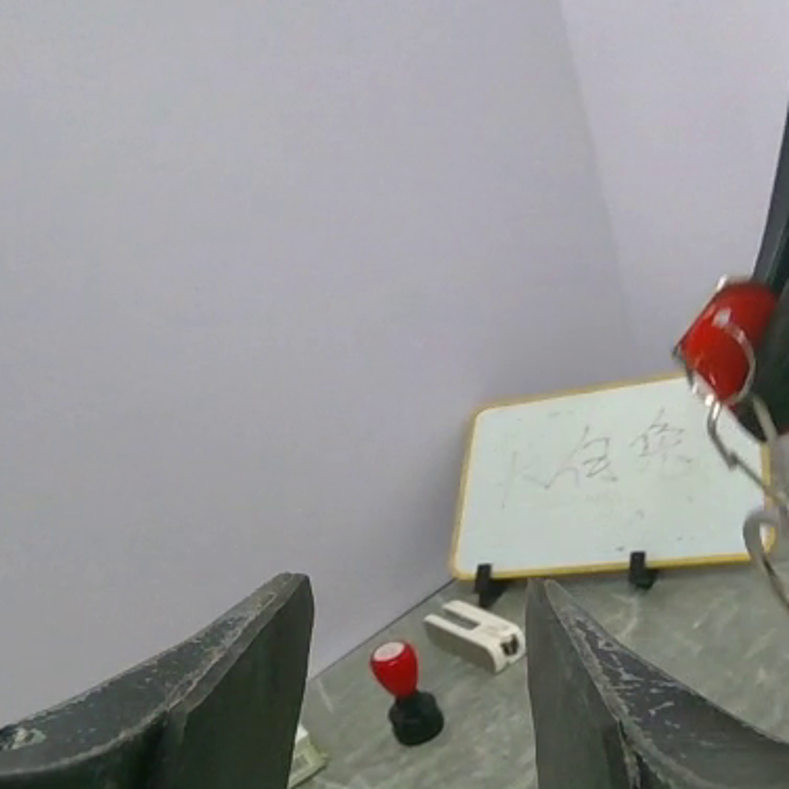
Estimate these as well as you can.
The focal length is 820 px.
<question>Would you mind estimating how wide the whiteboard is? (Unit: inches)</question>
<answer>Something like 10.2 inches.</answer>
